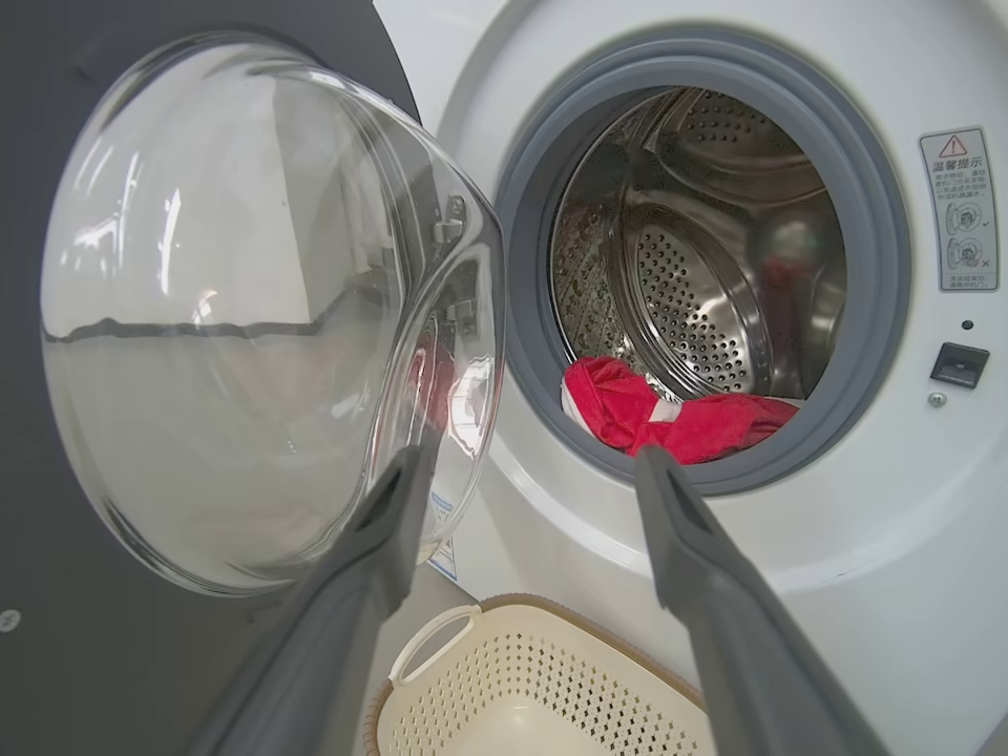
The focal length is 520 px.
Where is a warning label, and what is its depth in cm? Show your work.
Position in the image: (952, 148)
Opposite edges: (951, 132), (974, 290)
Span in pixels = √((974 - 951)² + (290 - 132)²) = 160 px
Actual span ≈ 7.8 cm
Depth = focal length × actual span / span in pixels = 520 × 7.8 / 160 = 25.4 cm
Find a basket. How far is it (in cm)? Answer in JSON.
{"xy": [532, 686], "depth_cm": 56.8}
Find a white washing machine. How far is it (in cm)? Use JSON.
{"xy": [933, 510], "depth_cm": 29.1}
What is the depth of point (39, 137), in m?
0.154
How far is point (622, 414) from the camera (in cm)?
47.7
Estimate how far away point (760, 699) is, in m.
0.057
